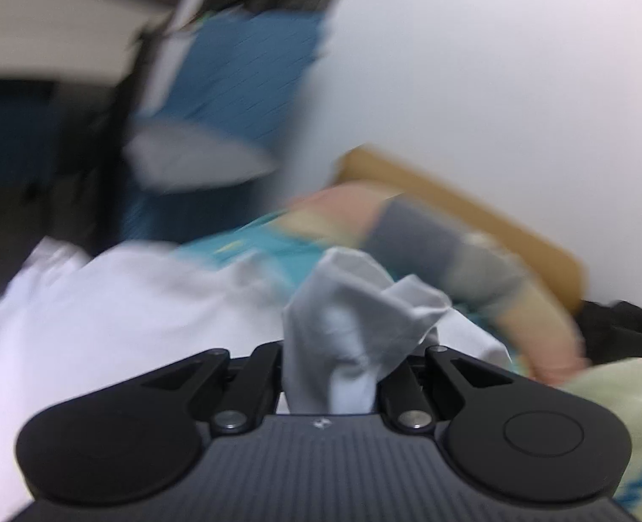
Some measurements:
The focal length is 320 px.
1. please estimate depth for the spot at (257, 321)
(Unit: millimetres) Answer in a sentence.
The z-distance from the camera to the spot at (257, 321) is 270mm.
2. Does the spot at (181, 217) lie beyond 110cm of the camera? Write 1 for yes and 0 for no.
0
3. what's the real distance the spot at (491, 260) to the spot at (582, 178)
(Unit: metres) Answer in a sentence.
The spot at (582, 178) lies at a distance from the spot at (491, 260) of about 0.522m.
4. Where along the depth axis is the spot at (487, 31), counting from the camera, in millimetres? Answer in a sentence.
The estimated depth of the spot at (487, 31) from the camera is 657mm.
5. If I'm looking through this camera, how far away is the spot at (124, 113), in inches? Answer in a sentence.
The camera sees the spot at (124, 113) at a depth of 19.3in.
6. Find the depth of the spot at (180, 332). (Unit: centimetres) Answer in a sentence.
The camera sees the spot at (180, 332) at a depth of 23.4cm.
